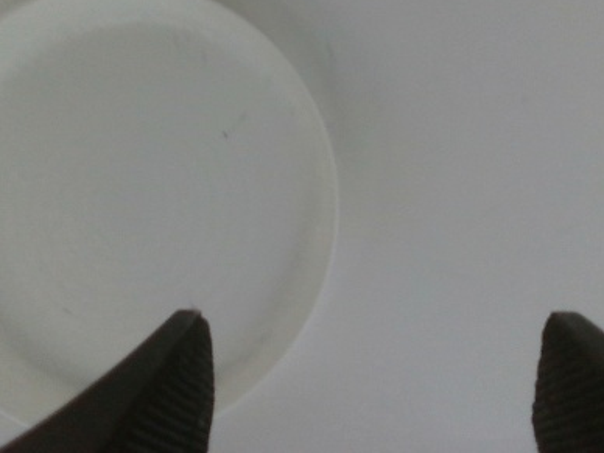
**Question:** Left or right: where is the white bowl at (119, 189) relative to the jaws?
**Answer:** Left.

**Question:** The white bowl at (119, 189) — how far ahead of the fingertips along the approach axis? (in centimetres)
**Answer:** 17.2 cm.

